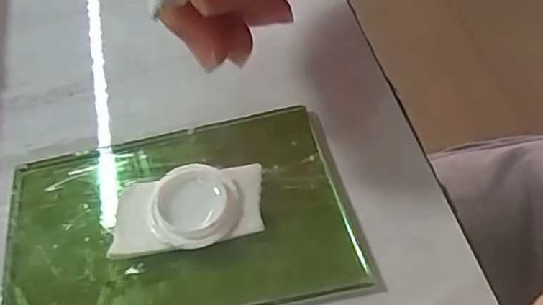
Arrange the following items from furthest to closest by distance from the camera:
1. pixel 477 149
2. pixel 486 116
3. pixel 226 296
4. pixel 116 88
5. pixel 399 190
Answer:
pixel 486 116 → pixel 477 149 → pixel 116 88 → pixel 399 190 → pixel 226 296

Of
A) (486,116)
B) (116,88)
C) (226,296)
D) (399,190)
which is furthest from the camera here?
(486,116)

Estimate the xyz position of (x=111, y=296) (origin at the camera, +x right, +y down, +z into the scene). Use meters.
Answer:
(-0.046, 0.041, 0.162)

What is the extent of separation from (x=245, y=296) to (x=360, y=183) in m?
0.05

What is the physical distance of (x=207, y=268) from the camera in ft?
0.55

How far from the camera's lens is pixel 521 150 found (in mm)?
397

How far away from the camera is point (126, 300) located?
16.1cm

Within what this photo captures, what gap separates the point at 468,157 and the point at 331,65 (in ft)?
0.72

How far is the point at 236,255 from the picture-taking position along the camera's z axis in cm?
17.1

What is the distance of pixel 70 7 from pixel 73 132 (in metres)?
0.07

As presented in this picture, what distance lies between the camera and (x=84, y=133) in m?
0.20

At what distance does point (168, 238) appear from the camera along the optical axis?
0.547 ft

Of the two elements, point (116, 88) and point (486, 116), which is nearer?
point (116, 88)

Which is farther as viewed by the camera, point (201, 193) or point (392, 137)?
point (392, 137)

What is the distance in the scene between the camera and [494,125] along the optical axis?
124.0cm

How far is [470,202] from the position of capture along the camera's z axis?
35.5 centimetres

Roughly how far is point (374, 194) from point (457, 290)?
3.8 cm

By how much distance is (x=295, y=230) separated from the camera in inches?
6.92

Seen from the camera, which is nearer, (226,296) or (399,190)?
(226,296)

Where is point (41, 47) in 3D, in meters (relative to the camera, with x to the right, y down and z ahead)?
(-0.094, -0.043, 0.227)

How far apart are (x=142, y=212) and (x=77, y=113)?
2.22 inches

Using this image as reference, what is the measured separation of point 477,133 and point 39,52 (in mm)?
1159

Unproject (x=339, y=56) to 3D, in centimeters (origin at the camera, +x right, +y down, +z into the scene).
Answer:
(2.6, -3.7, 21.6)
